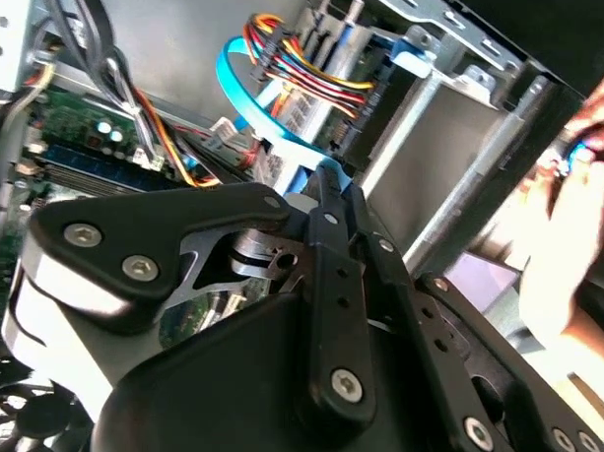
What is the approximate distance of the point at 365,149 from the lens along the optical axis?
0.630 feet

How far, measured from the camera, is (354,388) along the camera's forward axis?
0.064 meters

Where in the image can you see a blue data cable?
(241, 110)

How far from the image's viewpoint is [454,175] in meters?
0.229

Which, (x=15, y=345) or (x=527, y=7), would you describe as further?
(x=527, y=7)

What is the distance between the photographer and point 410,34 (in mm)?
161

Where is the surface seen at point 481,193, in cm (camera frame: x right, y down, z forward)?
(9.0, -1.6, 19.4)

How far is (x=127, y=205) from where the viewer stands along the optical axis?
8.3 cm

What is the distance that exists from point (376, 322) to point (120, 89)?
0.209 meters

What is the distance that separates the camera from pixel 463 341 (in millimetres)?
103

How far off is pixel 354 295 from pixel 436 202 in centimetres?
17.3

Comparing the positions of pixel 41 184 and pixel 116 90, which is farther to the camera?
pixel 41 184

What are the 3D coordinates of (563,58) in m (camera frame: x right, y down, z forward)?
(0.112, -0.072, 0.163)

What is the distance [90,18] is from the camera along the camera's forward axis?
0.547 feet

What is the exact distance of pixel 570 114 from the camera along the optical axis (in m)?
0.178

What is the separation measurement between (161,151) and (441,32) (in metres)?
0.186

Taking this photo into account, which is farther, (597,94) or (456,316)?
(597,94)

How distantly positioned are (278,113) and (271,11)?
9.7 centimetres
